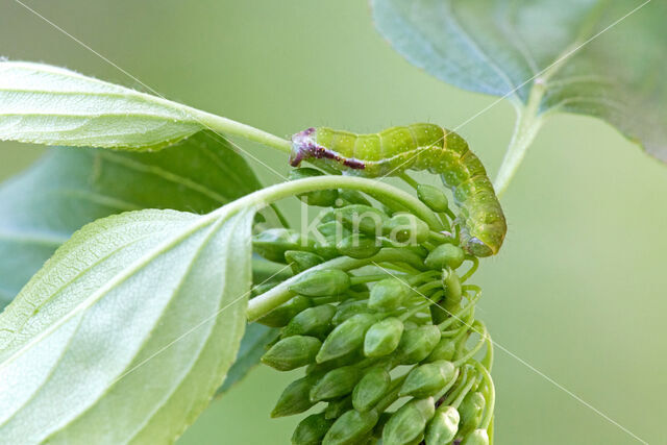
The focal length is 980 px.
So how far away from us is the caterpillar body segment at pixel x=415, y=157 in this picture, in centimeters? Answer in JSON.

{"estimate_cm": 7.5}

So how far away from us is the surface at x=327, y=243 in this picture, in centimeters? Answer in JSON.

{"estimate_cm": 6.6}

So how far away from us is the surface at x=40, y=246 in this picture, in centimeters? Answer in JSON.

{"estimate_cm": 8.7}

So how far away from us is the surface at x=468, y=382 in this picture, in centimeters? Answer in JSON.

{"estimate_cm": 6.3}

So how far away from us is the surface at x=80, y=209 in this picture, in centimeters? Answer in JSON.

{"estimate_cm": 8.6}

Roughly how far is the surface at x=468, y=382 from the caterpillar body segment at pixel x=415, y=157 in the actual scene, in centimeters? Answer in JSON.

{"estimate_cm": 1.9}

